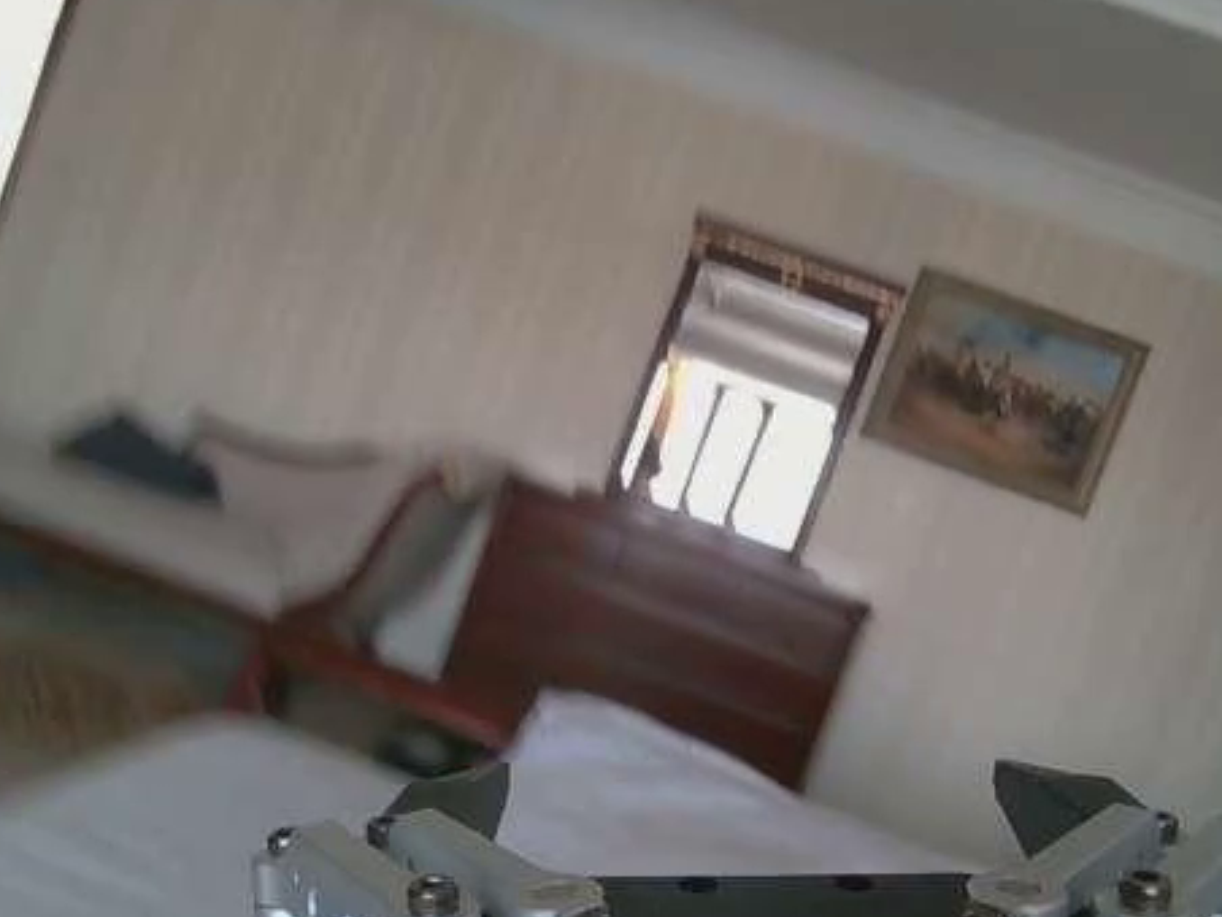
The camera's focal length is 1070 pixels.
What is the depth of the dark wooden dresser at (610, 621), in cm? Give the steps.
True size ≈ 110.3 cm
Endpoints: (476, 579), (834, 692)
Size in the image = √((834 - 476)² + (692 - 579)²) = 375 px
Depth = focal length · true size / size in the image = 1070 · 110.3 / 375 = 314.7 cm
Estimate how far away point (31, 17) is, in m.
3.695
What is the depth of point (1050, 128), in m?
3.325
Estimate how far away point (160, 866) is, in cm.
111.4
